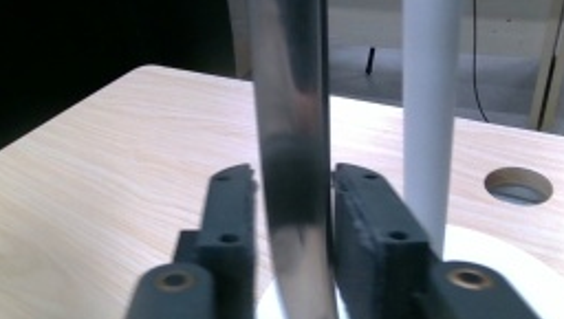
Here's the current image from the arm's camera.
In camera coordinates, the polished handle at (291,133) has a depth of 3.7 in.
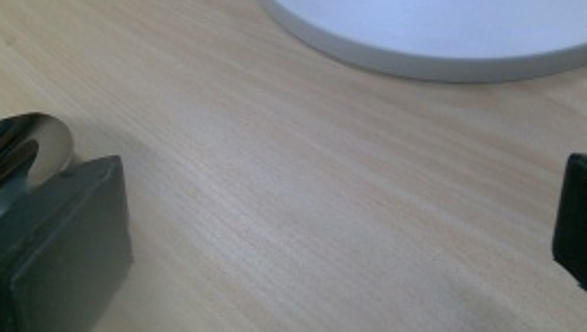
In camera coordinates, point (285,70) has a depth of 7.5 in.
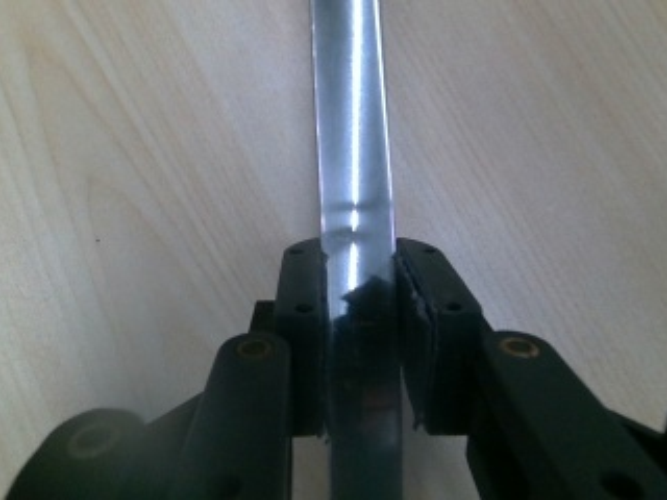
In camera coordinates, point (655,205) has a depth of 4.6 in.
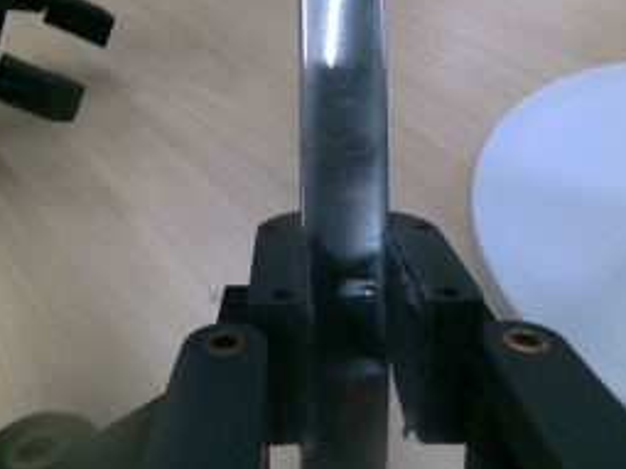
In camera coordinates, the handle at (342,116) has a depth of 3.7 in.
